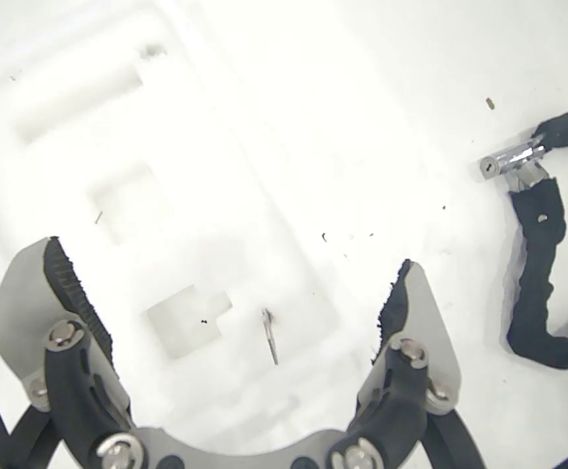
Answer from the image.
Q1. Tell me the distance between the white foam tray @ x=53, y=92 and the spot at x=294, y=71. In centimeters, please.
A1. About 19.7 centimeters, straight-line.

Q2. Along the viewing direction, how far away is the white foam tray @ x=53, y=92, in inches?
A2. 9.0 inches or so.

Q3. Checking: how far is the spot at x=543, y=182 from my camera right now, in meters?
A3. Somewhere near 0.259 meters.

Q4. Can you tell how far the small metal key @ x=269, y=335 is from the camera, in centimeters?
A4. Roughly 23.2 centimeters.

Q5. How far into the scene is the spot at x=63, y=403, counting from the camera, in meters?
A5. It's about 0.063 meters away.

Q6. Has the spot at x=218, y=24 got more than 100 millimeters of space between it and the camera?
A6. Yes

